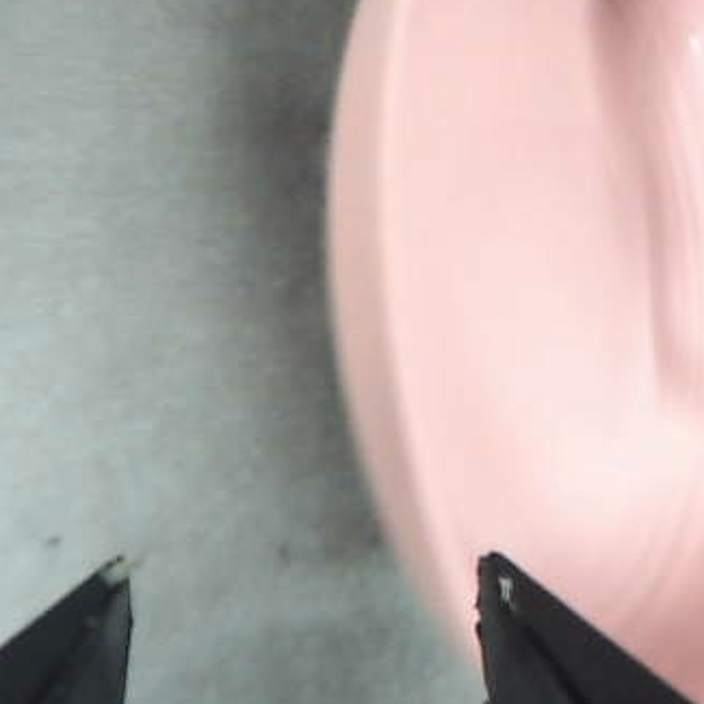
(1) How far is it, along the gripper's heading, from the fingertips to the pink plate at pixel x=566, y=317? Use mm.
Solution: 140 mm
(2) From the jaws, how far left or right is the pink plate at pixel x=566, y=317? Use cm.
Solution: 6.7 cm right
